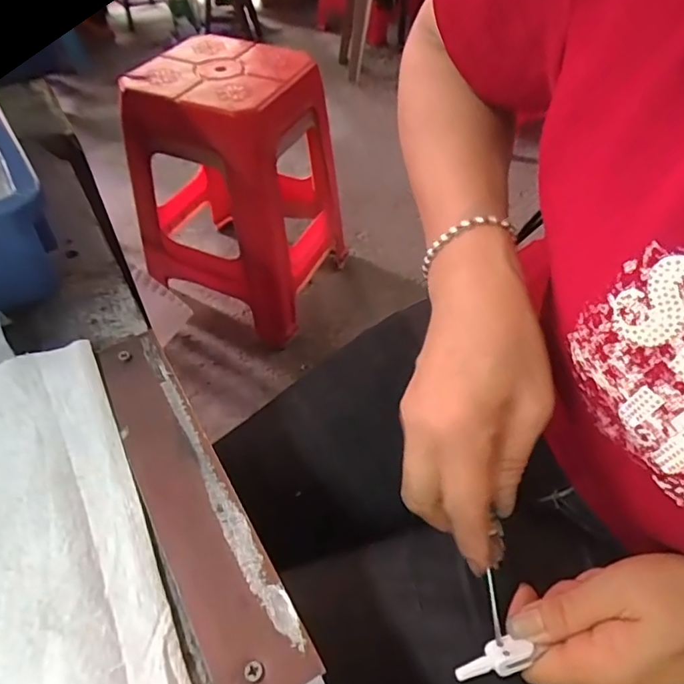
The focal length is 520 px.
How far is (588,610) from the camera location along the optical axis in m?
0.259

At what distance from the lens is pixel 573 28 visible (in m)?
0.223

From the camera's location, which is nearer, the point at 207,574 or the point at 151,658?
the point at 151,658

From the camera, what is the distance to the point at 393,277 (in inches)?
53.00

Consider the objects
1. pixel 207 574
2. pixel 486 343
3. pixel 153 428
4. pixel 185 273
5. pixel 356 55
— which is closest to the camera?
pixel 207 574

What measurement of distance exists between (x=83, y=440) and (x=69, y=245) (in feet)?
0.590

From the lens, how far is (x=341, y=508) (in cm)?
36.4

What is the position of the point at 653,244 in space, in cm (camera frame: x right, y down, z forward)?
(11.9, -3.7, 20.1)

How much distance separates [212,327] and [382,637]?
0.992m

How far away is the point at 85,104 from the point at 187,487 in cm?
257.6

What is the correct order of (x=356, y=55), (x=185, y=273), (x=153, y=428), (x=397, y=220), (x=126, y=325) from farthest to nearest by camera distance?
(x=356, y=55)
(x=397, y=220)
(x=185, y=273)
(x=126, y=325)
(x=153, y=428)

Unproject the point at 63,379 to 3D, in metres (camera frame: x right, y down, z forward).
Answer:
(-0.151, 0.020, 0.283)

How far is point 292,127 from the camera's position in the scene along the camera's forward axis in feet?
3.292

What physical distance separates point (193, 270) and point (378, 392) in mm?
844

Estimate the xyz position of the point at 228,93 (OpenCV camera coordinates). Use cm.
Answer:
(-19.5, -42.7, 89.8)

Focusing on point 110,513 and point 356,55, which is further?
point 356,55

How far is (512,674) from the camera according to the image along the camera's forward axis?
10.42 inches

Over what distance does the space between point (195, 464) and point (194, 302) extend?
43.55 inches

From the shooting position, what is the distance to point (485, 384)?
23.8cm

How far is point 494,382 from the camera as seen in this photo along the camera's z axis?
23.8 centimetres

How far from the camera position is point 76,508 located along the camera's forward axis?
0.242 m

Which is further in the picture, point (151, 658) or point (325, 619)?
point (325, 619)

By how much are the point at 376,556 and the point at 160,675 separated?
171mm
